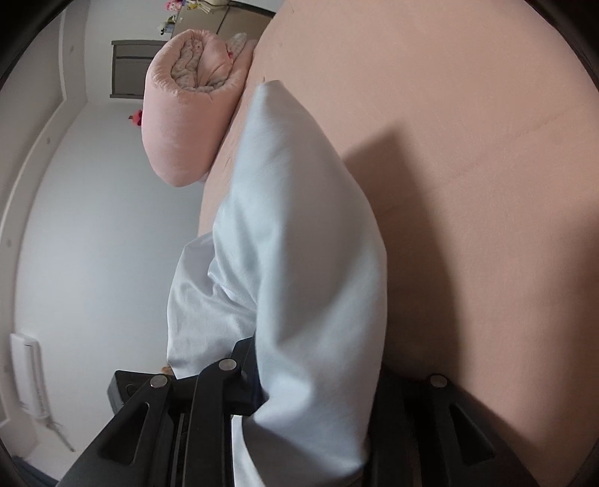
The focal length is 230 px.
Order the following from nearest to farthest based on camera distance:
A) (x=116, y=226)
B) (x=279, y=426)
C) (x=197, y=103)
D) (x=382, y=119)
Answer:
(x=279, y=426) < (x=382, y=119) < (x=197, y=103) < (x=116, y=226)

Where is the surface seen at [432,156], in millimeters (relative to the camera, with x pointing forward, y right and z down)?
(76, 52, -38)

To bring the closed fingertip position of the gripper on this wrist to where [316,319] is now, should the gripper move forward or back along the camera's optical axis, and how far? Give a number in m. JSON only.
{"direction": "back", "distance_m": 0.056}

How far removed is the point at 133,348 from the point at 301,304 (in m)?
1.561

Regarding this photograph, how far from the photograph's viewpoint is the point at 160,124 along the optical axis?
0.581 meters

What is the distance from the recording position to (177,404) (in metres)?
0.065

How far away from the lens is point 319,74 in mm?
163

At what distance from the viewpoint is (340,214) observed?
7.9 cm

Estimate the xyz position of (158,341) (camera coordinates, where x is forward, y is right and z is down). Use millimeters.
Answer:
(1194, -894, 546)

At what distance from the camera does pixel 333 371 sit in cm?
6.5

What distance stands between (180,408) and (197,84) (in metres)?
0.951

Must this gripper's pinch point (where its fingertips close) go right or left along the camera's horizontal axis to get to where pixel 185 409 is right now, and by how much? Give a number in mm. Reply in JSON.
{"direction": "left", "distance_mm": 45}

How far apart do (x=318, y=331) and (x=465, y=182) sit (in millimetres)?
72

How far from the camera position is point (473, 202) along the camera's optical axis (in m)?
0.061

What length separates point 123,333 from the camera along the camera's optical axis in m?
1.057

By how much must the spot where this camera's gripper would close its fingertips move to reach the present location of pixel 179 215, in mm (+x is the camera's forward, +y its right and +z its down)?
(1182, -766, -274)

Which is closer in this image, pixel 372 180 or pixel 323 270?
pixel 323 270

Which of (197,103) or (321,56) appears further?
(197,103)

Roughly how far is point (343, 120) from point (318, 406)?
0.151 metres

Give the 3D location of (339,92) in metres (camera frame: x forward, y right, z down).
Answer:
(0.134, 0.027, -0.113)

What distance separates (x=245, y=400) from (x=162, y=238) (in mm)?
1451

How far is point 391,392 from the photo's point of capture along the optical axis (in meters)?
0.068

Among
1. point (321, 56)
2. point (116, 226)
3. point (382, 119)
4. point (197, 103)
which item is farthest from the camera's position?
point (116, 226)

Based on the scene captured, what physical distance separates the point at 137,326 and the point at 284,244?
1510 millimetres

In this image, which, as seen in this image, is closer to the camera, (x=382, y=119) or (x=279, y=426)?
(x=279, y=426)

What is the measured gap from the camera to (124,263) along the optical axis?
111.4 centimetres

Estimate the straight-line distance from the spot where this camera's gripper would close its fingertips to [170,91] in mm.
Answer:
759
